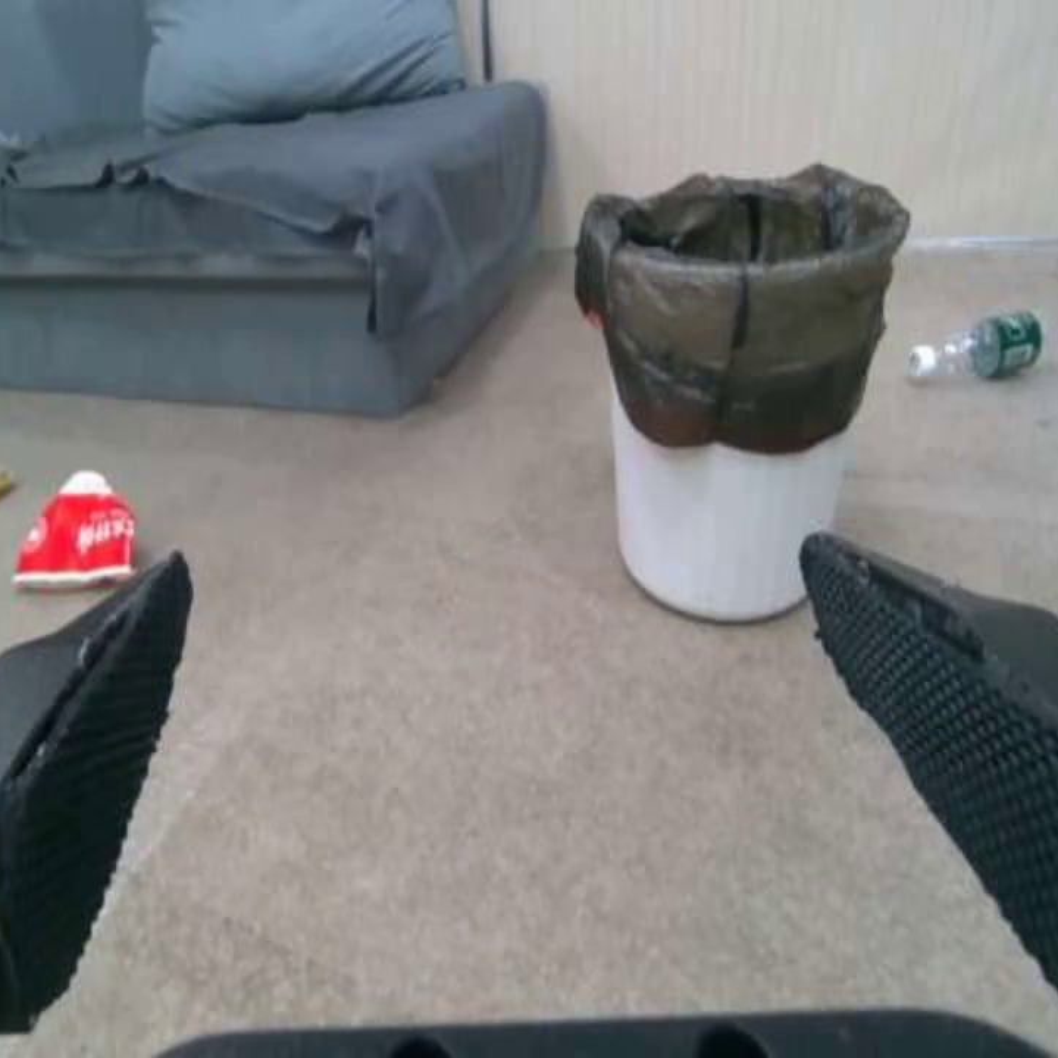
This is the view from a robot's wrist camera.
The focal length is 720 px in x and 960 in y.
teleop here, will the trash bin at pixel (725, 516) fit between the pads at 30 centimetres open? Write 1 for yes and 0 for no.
1
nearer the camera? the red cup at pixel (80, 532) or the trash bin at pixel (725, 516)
The trash bin, it seems.
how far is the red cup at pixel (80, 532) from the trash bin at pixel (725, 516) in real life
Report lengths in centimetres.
Looks like 68 centimetres.
